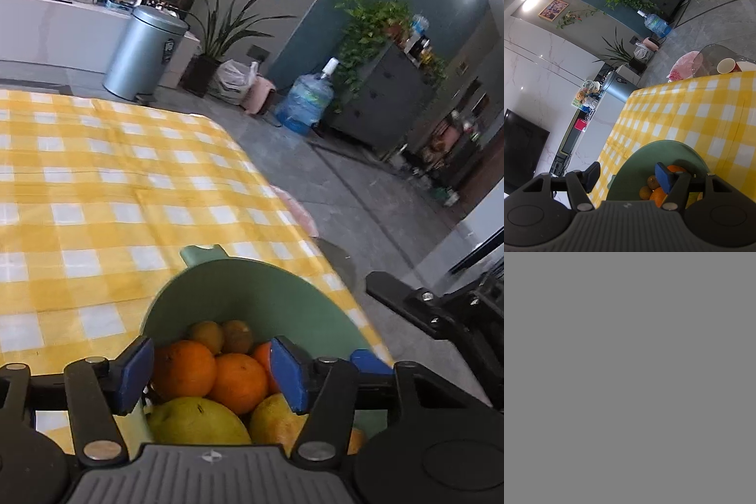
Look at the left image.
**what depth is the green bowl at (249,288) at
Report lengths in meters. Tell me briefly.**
About 0.270 m from the camera.

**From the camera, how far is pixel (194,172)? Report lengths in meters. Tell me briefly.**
Looks like 0.461 m.

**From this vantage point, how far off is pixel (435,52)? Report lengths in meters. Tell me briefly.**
About 2.845 m from the camera.

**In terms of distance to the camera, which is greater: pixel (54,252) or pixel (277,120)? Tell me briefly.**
My answer is pixel (277,120).

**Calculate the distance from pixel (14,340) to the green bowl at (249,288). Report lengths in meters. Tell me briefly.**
0.171 m or so.

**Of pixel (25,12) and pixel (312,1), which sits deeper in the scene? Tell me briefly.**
Looks like pixel (312,1).

